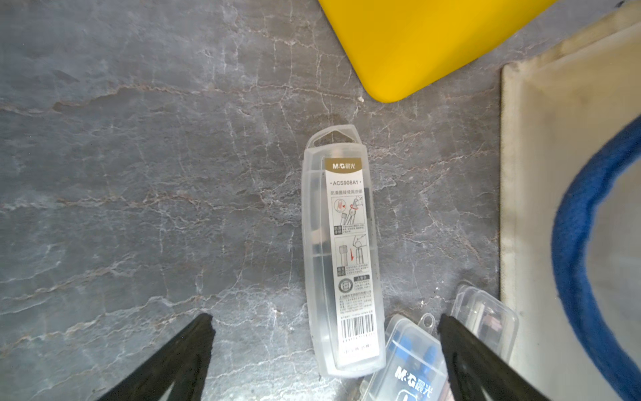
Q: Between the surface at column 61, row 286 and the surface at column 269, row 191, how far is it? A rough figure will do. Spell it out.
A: eleven centimetres
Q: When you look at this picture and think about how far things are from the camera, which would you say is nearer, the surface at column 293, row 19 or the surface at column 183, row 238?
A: the surface at column 183, row 238
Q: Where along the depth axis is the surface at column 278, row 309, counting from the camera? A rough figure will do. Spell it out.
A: fourteen centimetres
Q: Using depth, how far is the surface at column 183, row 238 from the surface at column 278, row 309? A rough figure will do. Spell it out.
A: seven centimetres
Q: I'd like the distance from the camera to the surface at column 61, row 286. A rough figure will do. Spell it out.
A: eleven centimetres
